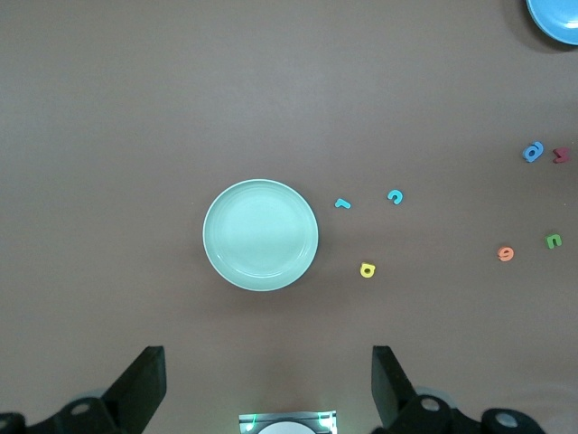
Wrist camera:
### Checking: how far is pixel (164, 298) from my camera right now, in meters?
Close to 0.650 meters.

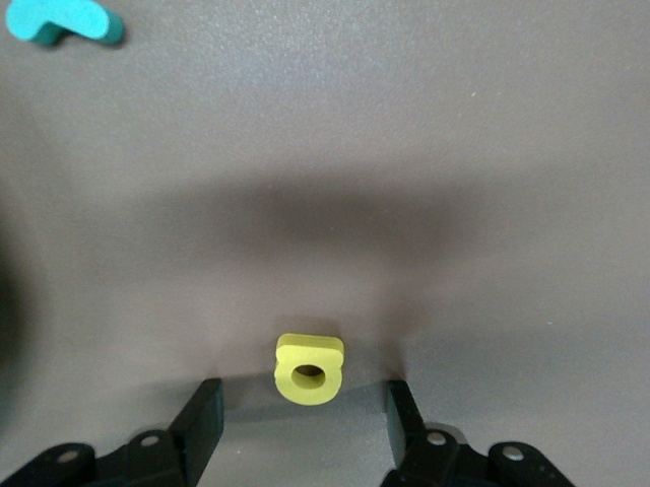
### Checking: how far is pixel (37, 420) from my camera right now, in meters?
Close to 0.153 meters.

